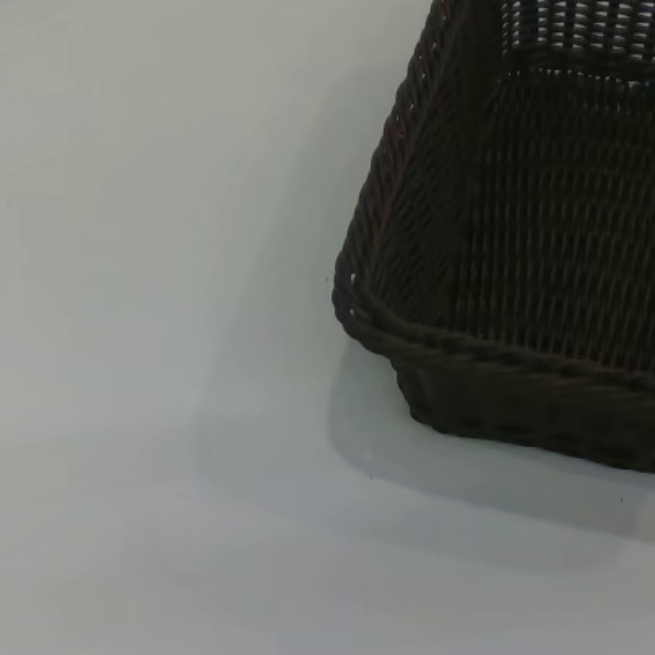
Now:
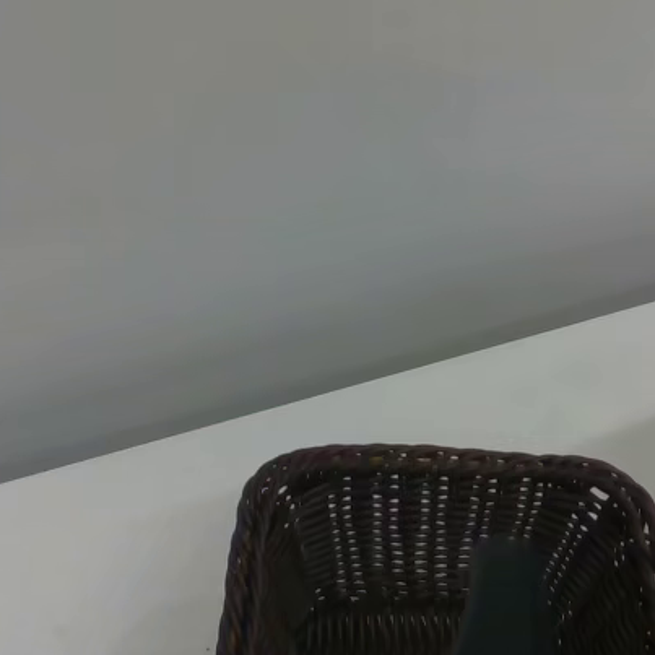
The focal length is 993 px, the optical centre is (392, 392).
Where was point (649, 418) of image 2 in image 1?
out of view
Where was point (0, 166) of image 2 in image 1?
out of view
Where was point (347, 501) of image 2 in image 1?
out of view
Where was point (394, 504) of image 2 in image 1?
out of view
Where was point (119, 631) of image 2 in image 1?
[397, 18]
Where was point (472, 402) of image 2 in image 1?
out of view
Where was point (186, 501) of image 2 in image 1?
out of view
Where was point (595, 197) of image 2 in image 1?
out of view
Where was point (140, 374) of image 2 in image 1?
out of view
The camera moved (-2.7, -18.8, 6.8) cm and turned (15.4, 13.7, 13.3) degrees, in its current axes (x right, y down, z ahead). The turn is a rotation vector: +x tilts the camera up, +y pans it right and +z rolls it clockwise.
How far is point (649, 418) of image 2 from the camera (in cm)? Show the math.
Match in image 1: out of view, so can't triangulate
Depth by eye ≈ 73.6 cm
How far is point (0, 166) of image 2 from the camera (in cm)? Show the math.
Match in image 1: out of view, so can't triangulate
Depth by eye ≈ 61.6 cm
